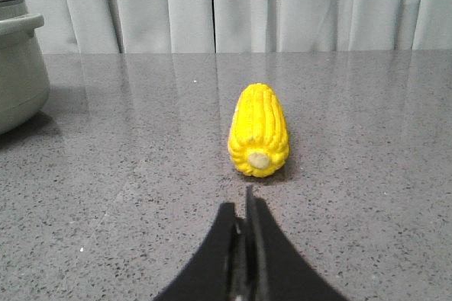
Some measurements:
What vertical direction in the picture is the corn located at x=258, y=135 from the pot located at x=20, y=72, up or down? down
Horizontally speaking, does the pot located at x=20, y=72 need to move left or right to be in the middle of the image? right
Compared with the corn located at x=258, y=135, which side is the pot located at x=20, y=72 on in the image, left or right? left
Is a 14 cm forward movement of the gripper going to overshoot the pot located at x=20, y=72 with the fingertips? no
